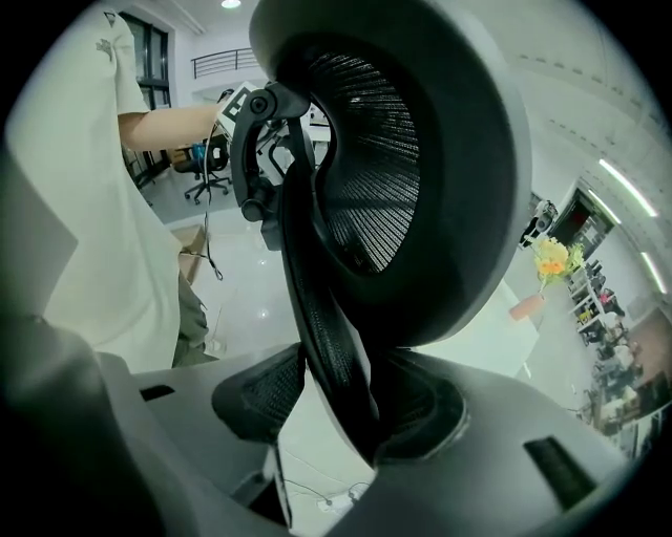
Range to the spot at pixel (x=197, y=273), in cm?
120.8 centimeters
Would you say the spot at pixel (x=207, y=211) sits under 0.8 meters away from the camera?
Nope
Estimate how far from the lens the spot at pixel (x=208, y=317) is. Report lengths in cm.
100.3 centimeters
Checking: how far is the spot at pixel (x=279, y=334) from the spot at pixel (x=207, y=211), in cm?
153.6 centimeters
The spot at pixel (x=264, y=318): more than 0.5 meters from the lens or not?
Yep
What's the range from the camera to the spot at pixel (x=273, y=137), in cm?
20.5 centimeters
